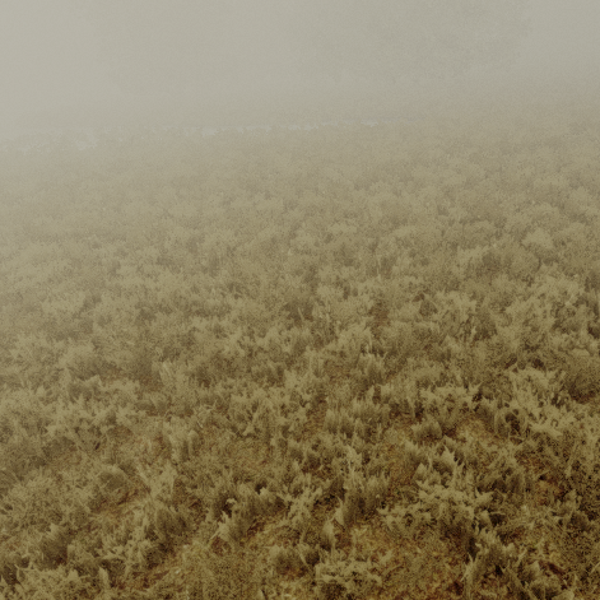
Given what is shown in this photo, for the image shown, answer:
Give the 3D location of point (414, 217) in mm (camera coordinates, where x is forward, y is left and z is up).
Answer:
(8397, -2459, 1765)

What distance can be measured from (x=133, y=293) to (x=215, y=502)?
395cm

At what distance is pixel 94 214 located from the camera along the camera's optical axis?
10410mm

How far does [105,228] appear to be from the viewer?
375 inches

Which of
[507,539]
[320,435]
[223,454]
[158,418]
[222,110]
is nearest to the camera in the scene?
[507,539]

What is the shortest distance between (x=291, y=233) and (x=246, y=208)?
1.49 m

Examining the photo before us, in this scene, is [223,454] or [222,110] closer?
[223,454]

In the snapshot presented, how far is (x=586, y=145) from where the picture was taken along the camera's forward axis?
11797 mm

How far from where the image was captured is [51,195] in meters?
12.4

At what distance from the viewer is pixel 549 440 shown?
3.54m

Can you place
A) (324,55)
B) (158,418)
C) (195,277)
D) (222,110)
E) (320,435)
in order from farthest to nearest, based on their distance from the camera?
(324,55), (222,110), (195,277), (158,418), (320,435)

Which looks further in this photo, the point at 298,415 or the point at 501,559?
the point at 298,415

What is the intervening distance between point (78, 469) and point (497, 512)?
3706 millimetres

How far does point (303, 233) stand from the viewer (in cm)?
858

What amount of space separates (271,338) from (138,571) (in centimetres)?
270

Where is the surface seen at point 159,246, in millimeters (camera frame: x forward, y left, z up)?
(8529, 2781, 1095)

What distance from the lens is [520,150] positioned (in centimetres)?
1244

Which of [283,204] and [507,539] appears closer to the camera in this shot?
[507,539]

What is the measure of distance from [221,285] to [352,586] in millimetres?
5024

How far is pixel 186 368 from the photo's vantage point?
16.7 ft

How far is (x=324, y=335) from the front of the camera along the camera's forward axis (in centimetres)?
560

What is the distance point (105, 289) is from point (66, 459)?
132 inches
